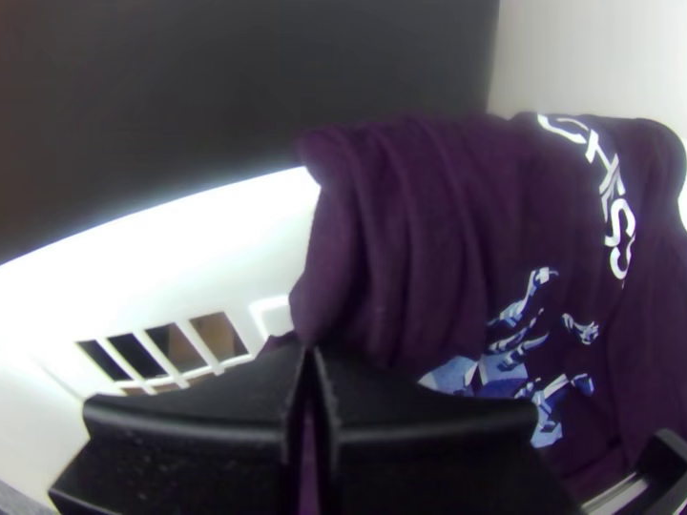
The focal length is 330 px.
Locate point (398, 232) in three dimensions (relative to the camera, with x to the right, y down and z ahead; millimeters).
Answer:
(16, -7, 96)

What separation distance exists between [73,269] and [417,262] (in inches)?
4.95

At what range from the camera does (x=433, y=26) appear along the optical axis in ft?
1.816

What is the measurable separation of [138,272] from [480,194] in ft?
0.397

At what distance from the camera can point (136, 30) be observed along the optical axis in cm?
39.9

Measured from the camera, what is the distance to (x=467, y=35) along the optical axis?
580 mm

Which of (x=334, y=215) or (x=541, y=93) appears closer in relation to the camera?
(x=334, y=215)

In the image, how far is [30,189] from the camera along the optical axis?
0.482m

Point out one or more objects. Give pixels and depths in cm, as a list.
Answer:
- dark t-shirt (446,238): 9.9 cm
- white basket (150,238): 9.8 cm

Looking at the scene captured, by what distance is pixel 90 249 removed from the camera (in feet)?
0.311

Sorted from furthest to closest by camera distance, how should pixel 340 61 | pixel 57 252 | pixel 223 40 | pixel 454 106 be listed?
pixel 454 106 > pixel 340 61 > pixel 223 40 > pixel 57 252

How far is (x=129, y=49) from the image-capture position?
1.372 ft

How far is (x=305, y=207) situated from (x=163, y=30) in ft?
1.949

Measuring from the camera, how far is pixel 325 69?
1.931 ft

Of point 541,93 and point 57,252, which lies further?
point 541,93

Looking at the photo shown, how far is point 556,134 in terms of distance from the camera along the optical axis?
0.108 m

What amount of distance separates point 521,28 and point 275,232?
29.28 inches

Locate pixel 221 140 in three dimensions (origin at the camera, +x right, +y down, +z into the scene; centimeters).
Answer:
(-25.8, -25.6, 64.7)
